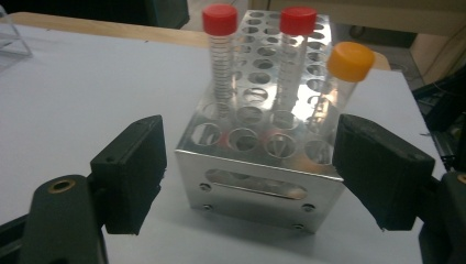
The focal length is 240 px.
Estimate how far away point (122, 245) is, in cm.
17.5
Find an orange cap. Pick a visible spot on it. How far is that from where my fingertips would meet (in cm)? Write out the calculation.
Where the fingertips would meet: at (251, 145), depth: about 11.2 cm
Orange cap: at (352, 58), depth: about 11.4 cm
Ahead = object depth - fingertip depth = 11.4 - 11.2 = 0.2 cm
Right of the fingertips: about 4.8 cm
Down from the fingertips: about -4.2 cm
Straight-line distance = sqrt(ahead^2 + right^2 + down^2) = sqrt(0.2^2 + 4.8^2 + (-4.2)^2) = 6.4 cm
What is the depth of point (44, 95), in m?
0.301
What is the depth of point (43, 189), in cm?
6.4
